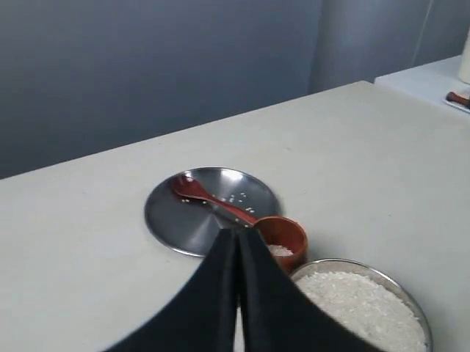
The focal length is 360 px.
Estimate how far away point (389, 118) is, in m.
0.854
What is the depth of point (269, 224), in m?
0.442
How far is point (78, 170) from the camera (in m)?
0.640
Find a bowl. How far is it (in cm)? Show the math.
Pixel: (277, 230)
Opposite edges: (270, 216), (302, 264)
Size in pixels = √((302 − 270)² + (264 − 216)²) = 58 px
True size ≈ 6.8 cm
Depth = focal length × true size / size in pixels = 360 × 6.8 / 58 = 42.2 cm
